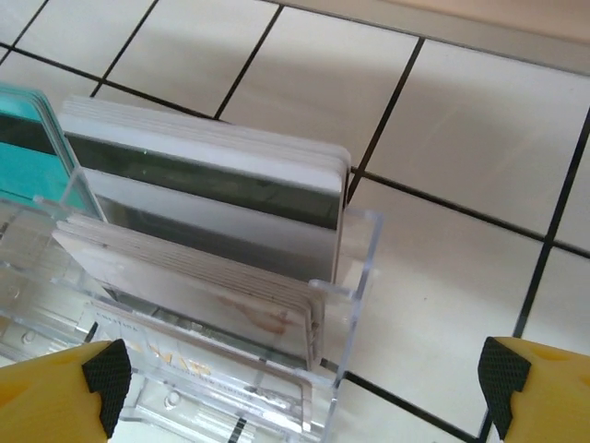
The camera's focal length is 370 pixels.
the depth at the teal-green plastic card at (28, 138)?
12.1 cm
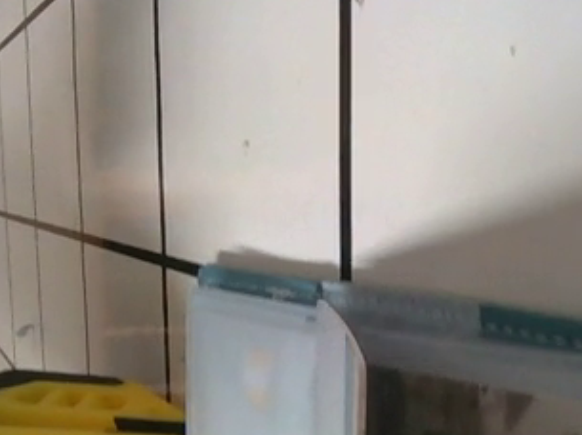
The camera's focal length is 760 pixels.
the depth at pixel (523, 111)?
9.7 cm
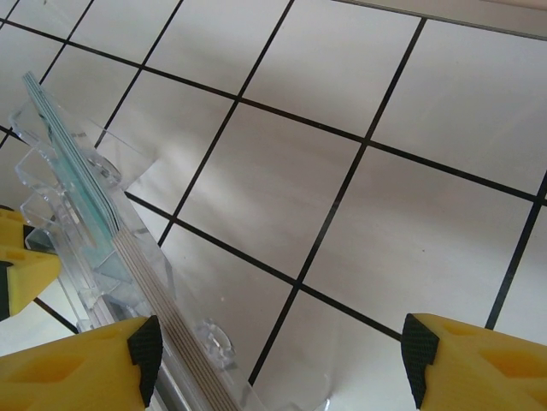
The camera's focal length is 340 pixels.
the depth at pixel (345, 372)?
18.6 cm
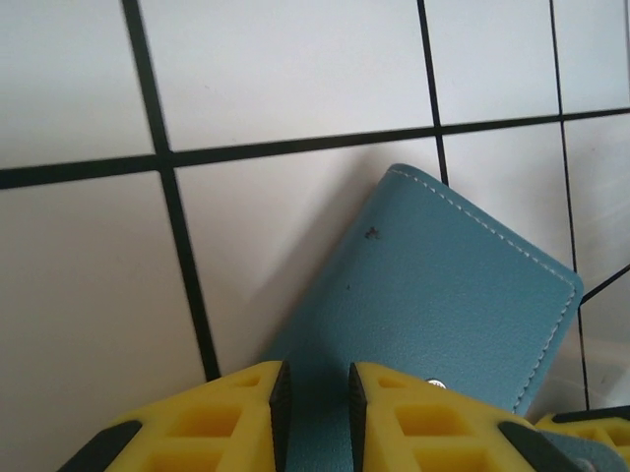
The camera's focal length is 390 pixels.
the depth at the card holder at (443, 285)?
10.8 cm
